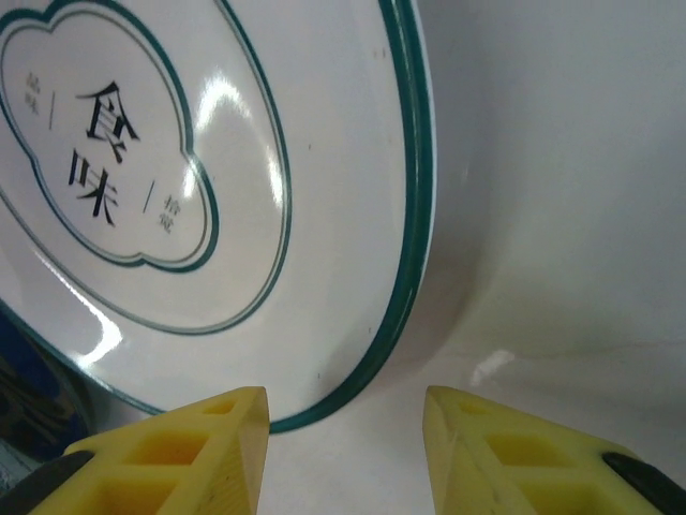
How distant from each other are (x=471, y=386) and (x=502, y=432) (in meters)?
0.034

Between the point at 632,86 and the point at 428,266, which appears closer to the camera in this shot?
the point at 632,86

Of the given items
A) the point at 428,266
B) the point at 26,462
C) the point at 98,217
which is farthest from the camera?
the point at 26,462

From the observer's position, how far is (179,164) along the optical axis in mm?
102

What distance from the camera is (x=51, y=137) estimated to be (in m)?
0.118

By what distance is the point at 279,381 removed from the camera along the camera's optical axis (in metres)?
0.120

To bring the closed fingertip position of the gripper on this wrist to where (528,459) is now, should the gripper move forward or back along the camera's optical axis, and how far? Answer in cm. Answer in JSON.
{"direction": "back", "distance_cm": 2.2}

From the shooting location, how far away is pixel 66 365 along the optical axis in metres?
0.156

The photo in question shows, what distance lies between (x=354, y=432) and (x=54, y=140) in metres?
0.124

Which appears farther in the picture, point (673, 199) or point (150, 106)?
point (150, 106)

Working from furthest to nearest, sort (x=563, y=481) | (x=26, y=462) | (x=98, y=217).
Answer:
(x=26, y=462), (x=98, y=217), (x=563, y=481)

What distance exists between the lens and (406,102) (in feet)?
0.214

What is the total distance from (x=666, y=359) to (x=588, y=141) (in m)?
0.046

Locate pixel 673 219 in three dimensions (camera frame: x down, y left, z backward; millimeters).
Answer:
(-6, -55, -69)

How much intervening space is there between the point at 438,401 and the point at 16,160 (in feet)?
0.468

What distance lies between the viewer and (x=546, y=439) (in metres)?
0.069

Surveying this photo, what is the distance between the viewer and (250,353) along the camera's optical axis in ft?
0.410

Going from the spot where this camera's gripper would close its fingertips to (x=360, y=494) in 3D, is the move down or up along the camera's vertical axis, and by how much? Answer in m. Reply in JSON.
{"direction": "down", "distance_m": 0.050}

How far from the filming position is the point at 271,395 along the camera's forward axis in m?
0.122

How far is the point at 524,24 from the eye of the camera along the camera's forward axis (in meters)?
0.065

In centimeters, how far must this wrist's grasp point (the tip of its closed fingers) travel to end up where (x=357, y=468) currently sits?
6.0

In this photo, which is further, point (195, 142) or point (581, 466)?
point (195, 142)

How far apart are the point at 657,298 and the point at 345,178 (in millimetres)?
62

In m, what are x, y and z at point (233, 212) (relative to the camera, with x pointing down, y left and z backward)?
(-0.011, 0.026, -0.103)

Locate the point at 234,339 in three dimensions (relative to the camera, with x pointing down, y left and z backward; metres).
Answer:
(0.024, 0.032, -0.126)

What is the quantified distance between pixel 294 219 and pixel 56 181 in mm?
84

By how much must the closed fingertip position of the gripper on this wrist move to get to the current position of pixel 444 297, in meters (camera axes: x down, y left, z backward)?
(-0.025, -0.022, -0.001)
